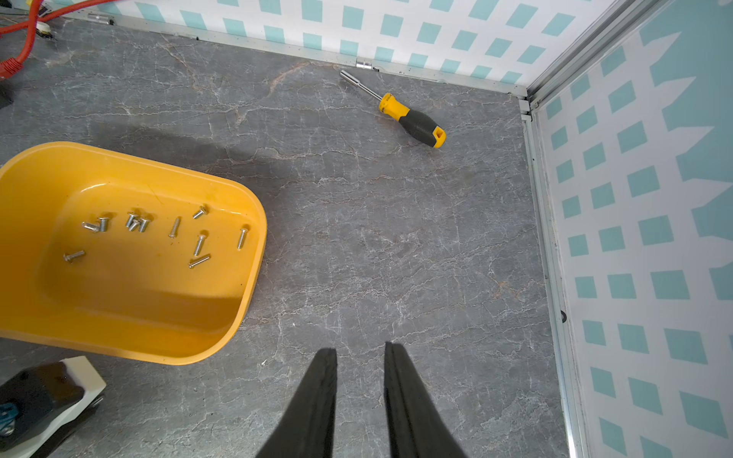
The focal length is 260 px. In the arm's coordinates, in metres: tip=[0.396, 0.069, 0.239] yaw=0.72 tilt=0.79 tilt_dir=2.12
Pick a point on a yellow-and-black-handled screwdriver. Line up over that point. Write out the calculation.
Yellow-and-black-handled screwdriver: at (413, 119)
Spot straight below the gripper: (330, 328)
Error right in the image ≈ 0.108 m
Error up in the image ≈ 0.272 m
Image right, in the arm's axes = (cos(yaw), sin(yaw)) = (cos(0.72), sin(0.72)) = (0.752, 0.659)
Image up, in the arm's axes = (-sin(yaw), cos(yaw)) = (-0.659, 0.752)
Move = error right × image right + error up × image up = 0.108 × (0.752, 0.659) + 0.272 × (-0.659, 0.752) = (-0.098, 0.276) m
Target = tip + move = (0.396, 0.069) + (-0.098, 0.276) = (0.298, 0.345) m
Length of the move = √((-0.098)² + 0.276²) = 0.293 m
Lined up to begin with (within 0.02 m)? 0.293 ≥ 0.02, so no
